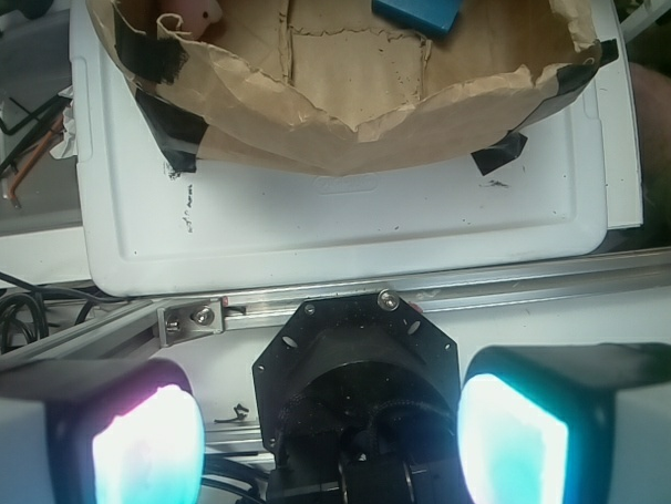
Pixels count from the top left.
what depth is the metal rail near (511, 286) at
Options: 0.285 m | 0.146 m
0.285 m
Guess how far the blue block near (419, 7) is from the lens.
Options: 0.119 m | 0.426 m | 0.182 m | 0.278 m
0.278 m
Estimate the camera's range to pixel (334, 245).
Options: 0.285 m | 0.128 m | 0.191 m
0.285 m
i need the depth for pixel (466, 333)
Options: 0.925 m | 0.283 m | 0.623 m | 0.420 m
0.283 m
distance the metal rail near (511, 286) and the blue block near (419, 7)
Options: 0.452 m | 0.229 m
0.229 m
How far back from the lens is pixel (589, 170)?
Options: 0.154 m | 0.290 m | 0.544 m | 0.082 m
0.290 m
